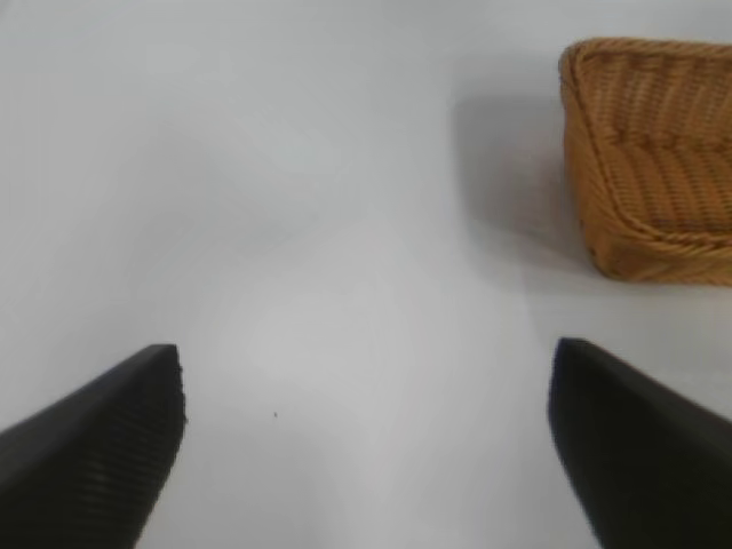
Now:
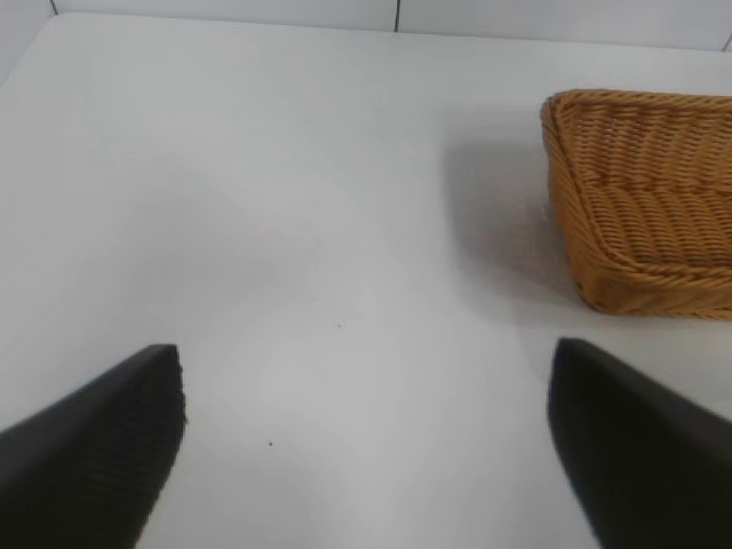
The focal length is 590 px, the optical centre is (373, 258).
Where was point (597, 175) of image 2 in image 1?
[615, 132]
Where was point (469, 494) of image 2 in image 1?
[474, 466]
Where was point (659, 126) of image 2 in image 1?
[683, 78]
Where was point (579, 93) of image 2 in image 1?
[600, 42]
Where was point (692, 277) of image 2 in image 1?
[712, 246]
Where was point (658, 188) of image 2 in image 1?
[678, 146]
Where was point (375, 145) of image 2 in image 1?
[380, 100]
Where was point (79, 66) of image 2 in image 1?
[67, 14]
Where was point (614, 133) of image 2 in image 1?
[635, 86]
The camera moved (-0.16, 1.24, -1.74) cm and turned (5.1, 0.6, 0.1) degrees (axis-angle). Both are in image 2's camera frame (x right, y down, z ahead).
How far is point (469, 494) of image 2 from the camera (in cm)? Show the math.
Same point in image 1: (474, 466)
Lens distortion: small
Corrected for the turn = (474, 466) rotated by (-5.1, -0.6, -0.1) degrees = (472, 527)
Shift in y = 527 - 494 = 33 px
Pixels from centre = 527 - 258 = 269 px
Depth = (focal length * move down - pixels from centre * move ahead) / shift = (590 * 1.24 - 269 * (-1.74)) / 33 = (731.6 - (-468.06)) / 33 = 1199.66 / 33 = 36.4 cm
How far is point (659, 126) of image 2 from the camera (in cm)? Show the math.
Same point in image 1: (683, 78)
Lens distortion: small
Corrected for the turn = (683, 78) rotated by (-5.1, -0.6, -0.1) degrees = (668, 134)
Shift in x = 668 - 659 = 9 px, too small to triangulate
Depth: about 49.7 cm
